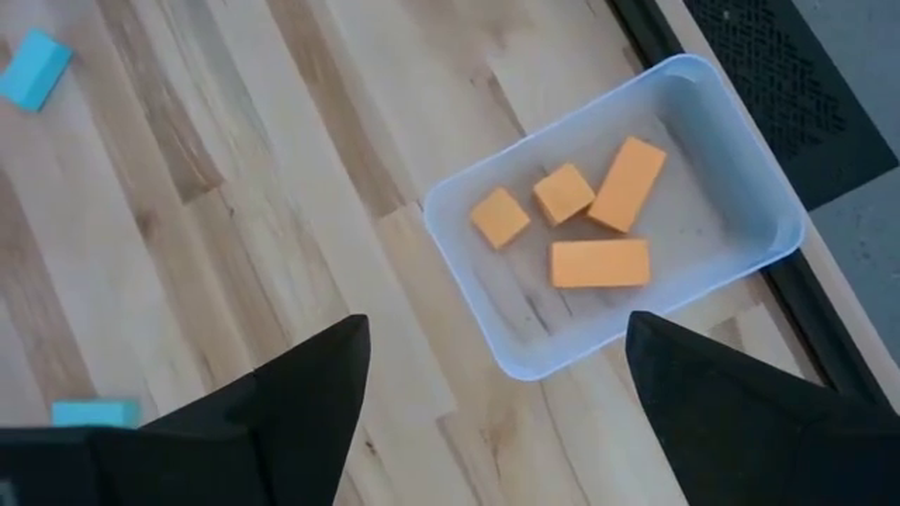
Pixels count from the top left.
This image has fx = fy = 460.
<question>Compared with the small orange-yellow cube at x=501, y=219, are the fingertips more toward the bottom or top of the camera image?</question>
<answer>Bottom.</answer>
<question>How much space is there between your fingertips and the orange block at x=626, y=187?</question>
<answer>9.1 inches.</answer>
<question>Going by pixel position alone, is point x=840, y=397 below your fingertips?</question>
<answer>Yes.</answer>
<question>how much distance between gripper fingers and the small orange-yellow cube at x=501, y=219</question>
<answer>7.8 inches.</answer>
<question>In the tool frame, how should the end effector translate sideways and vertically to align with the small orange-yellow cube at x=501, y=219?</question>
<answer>Right 0.8 inches, down 1.1 inches.</answer>
